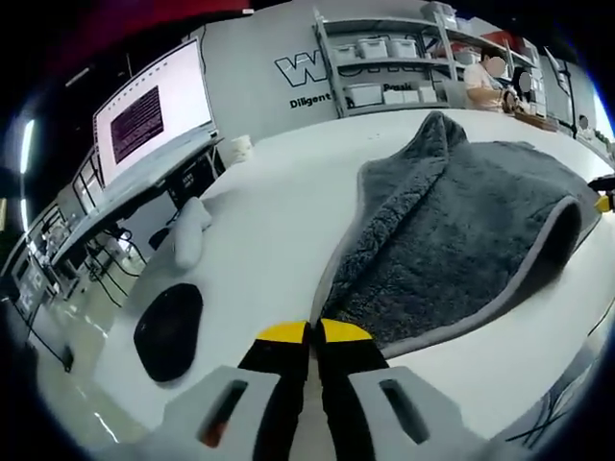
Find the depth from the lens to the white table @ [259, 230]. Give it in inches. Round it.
10 in.
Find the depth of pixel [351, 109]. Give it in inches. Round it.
85 in.
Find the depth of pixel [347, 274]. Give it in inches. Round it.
6 in.
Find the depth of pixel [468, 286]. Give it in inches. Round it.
4 in.
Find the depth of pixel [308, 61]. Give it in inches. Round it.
88 in.
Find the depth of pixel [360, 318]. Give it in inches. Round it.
5 in.
